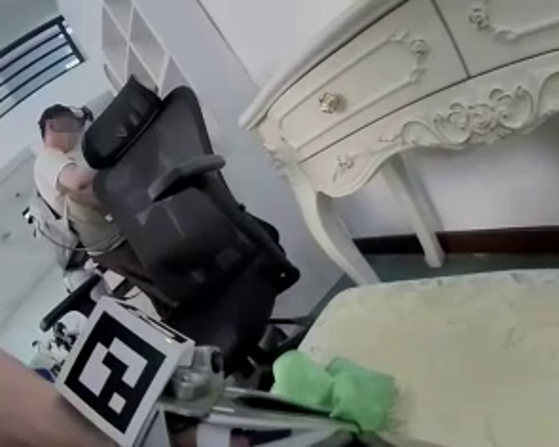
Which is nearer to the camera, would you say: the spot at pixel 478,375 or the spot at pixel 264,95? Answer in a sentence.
That would be the spot at pixel 478,375.
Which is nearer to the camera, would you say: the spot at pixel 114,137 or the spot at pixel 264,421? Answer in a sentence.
That would be the spot at pixel 264,421.
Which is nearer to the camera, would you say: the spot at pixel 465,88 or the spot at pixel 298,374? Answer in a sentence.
That would be the spot at pixel 298,374.
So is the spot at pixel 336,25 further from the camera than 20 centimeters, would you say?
yep
